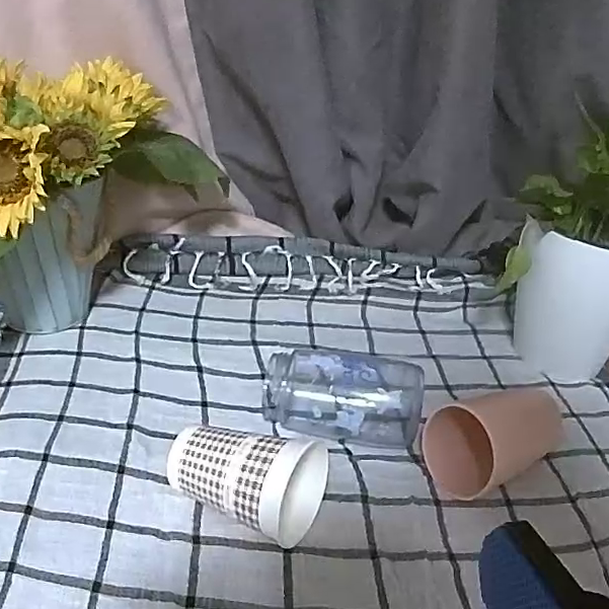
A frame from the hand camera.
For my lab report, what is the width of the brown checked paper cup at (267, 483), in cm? 5.6 centimeters
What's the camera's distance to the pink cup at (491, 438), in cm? 40.2 centimeters
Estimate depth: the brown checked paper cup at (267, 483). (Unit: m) 0.377 meters
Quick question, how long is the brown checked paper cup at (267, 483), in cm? 10.6 centimeters
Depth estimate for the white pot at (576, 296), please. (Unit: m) 0.529 meters
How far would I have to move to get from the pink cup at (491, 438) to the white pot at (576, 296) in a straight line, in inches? 9.0 inches
